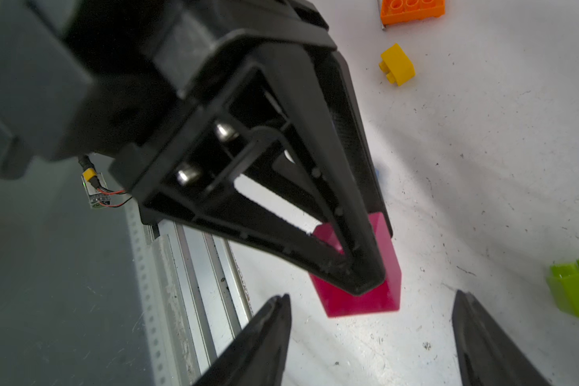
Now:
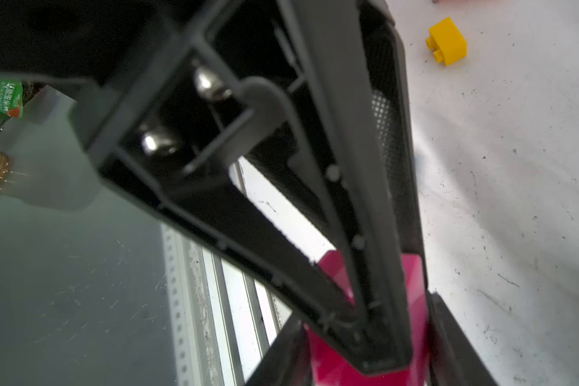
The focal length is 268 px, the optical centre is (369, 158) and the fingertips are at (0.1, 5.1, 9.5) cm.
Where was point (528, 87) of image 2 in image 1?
[468, 99]
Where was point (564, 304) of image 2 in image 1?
[513, 285]
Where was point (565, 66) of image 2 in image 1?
[496, 78]
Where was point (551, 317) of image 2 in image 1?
[503, 297]
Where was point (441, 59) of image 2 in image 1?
[393, 80]
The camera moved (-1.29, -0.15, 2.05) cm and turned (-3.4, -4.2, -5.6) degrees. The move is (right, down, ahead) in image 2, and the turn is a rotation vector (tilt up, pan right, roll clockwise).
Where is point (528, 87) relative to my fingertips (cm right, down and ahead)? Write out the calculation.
In image 1: (468, 99)
Lens distortion: small
Without the rotation = (468, 99) rotated by (3.4, 4.2, 5.6) degrees = (499, 91)
Disparity in x = 499 - 528 = -29 px
Pixels from centre = 499 - 369 = 130 px
Depth = (focal length * move right - pixels from centre * move ahead) / disparity = (268 * (-1.29) - 130 * 2.05) / (-29) = (-345.72 - 266.5) / (-29) = -612.22 / (-29) = 21.1 cm
Right of the camera: about 12.6 cm
Down from the camera: about -5.2 cm
Offset = (right, down, depth) - fingertips = (12.6, -5.2, 21.1) - (0.1, 5.1, 9.5) = (12.5, -10.3, 11.6) cm
Would the fingertips close on that exact spot? no
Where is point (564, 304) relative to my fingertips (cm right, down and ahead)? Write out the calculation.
In image 1: (513, 285)
Lens distortion: small
Without the rotation = (513, 285) rotated by (3.4, 4.2, 5.6) degrees = (522, 285)
Disparity in x = 522 - 564 = -42 px
Pixels from centre = 522 - 369 = 153 px
Depth = (focal length * move right - pixels from centre * move ahead) / disparity = (268 * (-1.29) - 153 * 2.05) / (-42) = (-345.72 - 313.65) / (-42) = -659.37 / (-42) = 15.7 cm
Right of the camera: about 11.5 cm
Down from the camera: about 8.0 cm
Offset = (right, down, depth) - fingertips = (11.5, 8.0, 15.7) - (0.1, 5.1, 9.5) = (11.4, 2.9, 6.2) cm
Would the fingertips close on that exact spot? no
